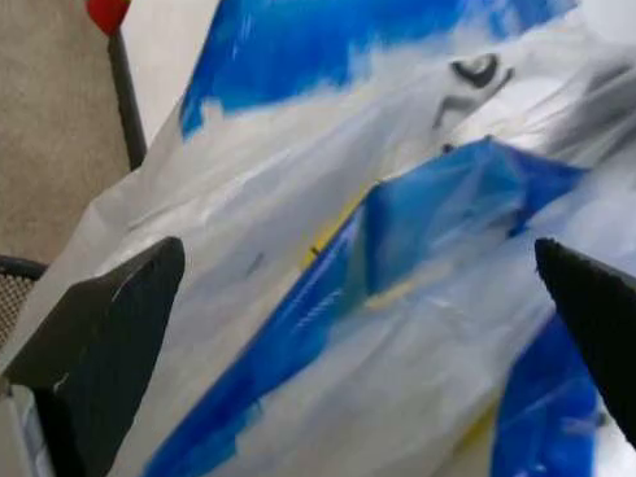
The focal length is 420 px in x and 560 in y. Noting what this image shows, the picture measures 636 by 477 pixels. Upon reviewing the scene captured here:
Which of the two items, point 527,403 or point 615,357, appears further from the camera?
point 527,403

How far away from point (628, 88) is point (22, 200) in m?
0.681

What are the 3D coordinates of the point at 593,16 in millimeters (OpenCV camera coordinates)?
(198, -120, 303)

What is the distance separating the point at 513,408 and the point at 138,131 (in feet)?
2.328

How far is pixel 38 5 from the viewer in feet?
2.653

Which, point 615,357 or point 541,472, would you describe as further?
point 541,472

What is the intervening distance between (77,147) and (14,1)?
10.97 inches

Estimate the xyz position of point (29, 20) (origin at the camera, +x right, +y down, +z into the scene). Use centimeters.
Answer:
(-53.7, -30.4, 77.1)

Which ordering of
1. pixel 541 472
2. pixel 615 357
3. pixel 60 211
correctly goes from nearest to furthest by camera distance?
pixel 615 357 < pixel 541 472 < pixel 60 211

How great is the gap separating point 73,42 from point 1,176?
1.131ft

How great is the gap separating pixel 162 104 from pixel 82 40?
289 mm

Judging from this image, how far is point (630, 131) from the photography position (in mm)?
242

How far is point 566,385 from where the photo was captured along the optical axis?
0.717 feet

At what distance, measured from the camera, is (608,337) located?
0.316 ft

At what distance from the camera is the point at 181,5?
706 mm

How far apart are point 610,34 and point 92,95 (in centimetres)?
80.4

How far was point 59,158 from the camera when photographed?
656 millimetres

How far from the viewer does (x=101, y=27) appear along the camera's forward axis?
906mm

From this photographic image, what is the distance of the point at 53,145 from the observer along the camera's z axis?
2.179ft

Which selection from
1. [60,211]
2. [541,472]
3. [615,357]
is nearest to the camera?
[615,357]

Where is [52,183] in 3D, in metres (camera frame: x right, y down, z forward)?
(-0.399, -0.062, 0.625)

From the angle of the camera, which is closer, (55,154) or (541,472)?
(541,472)

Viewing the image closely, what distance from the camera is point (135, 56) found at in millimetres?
804
